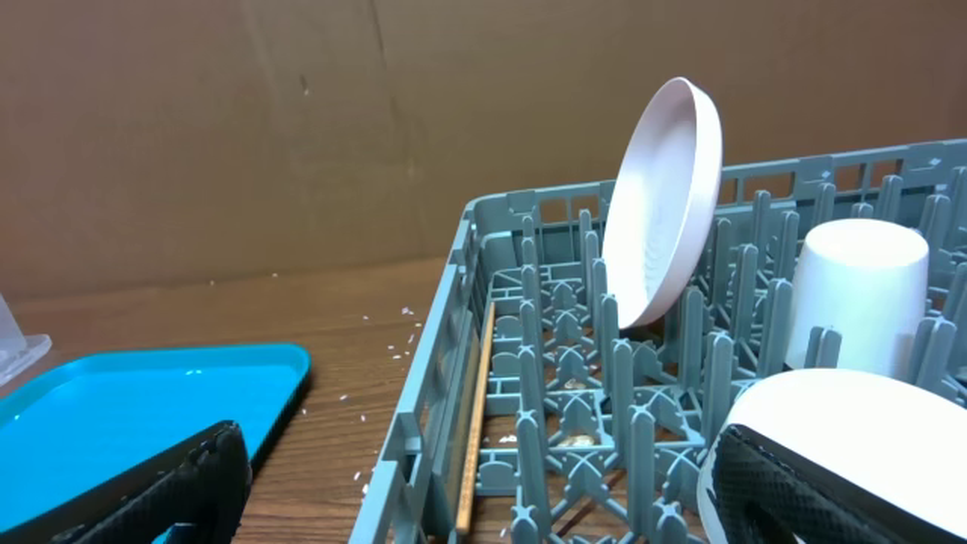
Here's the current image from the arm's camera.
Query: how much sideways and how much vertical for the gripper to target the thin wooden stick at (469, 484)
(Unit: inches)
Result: 0.3 inches left, 6.2 inches down
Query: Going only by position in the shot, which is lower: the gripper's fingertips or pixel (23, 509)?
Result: pixel (23, 509)
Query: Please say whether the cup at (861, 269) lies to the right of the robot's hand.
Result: yes
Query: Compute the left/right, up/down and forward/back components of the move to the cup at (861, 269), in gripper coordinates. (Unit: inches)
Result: 8.1 inches right, 1.5 inches down, 6.7 inches forward
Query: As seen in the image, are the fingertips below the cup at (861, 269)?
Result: yes
